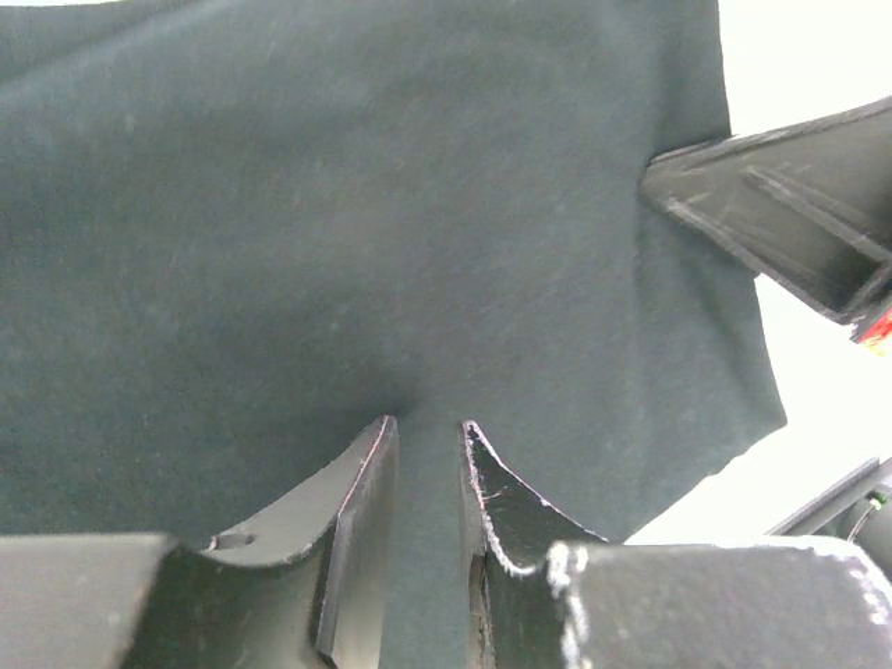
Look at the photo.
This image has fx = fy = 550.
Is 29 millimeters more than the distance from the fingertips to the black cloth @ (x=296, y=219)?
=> Nope.
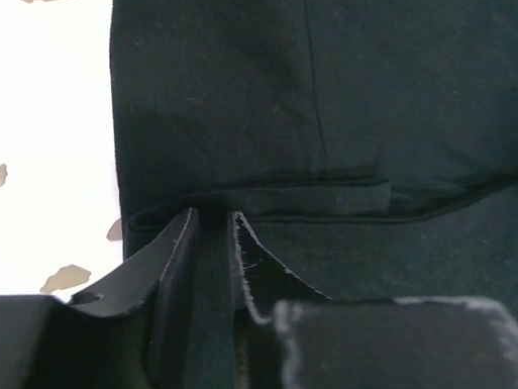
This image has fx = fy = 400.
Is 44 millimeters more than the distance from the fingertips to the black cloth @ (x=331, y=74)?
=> Nope.
